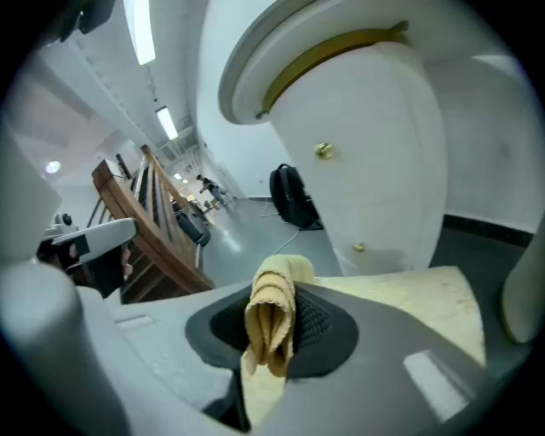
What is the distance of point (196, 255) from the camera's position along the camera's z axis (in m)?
1.54

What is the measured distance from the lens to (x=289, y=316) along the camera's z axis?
71 mm

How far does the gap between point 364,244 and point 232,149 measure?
2122mm

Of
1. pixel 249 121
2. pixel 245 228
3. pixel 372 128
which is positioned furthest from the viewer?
pixel 245 228

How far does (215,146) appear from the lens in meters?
2.39

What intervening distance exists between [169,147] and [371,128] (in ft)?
13.88

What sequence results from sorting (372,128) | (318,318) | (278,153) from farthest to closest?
(278,153)
(372,128)
(318,318)

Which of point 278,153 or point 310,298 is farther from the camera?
point 278,153

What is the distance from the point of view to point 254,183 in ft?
6.93

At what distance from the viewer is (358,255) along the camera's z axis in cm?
29.4

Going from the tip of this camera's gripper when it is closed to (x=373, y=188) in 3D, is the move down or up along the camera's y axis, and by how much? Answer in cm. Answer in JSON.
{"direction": "up", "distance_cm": 9.8}

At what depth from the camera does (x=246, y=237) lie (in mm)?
1498

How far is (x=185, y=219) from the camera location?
6.091ft

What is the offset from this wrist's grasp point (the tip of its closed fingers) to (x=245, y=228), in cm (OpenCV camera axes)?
(-35.9, 10.8, 161.4)

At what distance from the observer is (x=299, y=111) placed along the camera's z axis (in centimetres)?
16.1

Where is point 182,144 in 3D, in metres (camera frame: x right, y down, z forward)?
(-2.638, -2.132, 3.012)

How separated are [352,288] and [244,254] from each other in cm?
117.5

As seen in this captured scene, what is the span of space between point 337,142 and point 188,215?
2.39 meters

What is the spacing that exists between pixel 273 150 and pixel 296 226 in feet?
2.48

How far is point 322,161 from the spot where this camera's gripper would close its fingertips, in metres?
0.19

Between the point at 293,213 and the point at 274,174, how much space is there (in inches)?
14.10

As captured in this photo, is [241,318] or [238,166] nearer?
[241,318]

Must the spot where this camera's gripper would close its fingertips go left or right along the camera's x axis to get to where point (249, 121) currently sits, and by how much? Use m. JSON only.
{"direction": "left", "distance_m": 0.054}

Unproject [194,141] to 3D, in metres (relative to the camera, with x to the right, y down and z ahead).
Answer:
(-2.438, -2.352, 3.312)

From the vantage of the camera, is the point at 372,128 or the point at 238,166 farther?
the point at 238,166

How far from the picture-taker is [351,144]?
0.484 ft

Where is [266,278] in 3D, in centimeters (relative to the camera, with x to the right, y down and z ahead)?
(-0.4, 4.5, 8.8)
